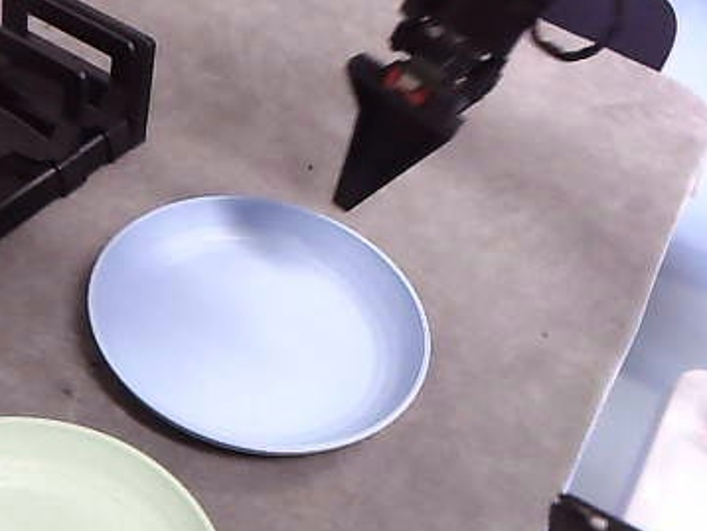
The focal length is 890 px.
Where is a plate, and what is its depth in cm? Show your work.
Position in the image: (245, 312)
Edge pixels: (89, 283), (424, 367)
Size in the image = √((424 − 89)² + (367 − 283)²) = 345 px
Real size ≈ 19.9 cm
Depth = focal length × real size ÷ size in the image = 890 × 19.9 ÷ 345 = 51.3 cm
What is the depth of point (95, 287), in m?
0.51
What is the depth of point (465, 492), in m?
0.48
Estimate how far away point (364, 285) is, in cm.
56.4
